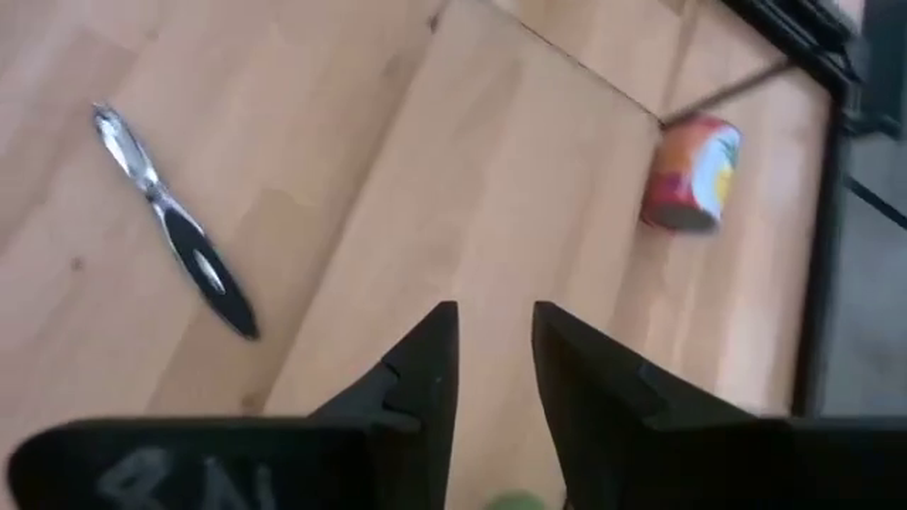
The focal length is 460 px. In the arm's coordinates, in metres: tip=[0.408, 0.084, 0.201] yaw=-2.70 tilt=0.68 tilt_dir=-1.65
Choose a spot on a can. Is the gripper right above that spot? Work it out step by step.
Can: pixel (695, 162)
Spot straight below the gripper: (362, 346)
Gap right in the picture ≈ 0.262 m
Gap up in the picture ≈ 0.148 m
Picture right, in the arm's axes = (cos(yaw), sin(yaw)) = (cos(-2.70), sin(-2.70)) = (-0.904, -0.427)
Picture up, in the arm's axes = (-sin(yaw), cos(yaw)) = (0.427, -0.904)
Move = gap right * picture right + gap up * picture up = 0.262 * (-0.904, -0.427) + 0.148 * (0.427, -0.904) = (-0.174, -0.246) m
New position = tip + move = (0.408, 0.084) + (-0.174, -0.246) = (0.234, -0.162) m
Length of the move = sqrt((-0.174)^2 + (-0.246)^2) = 0.301 m
Lined up (within 0.02 m)? 0.301 >= 0.02, so no
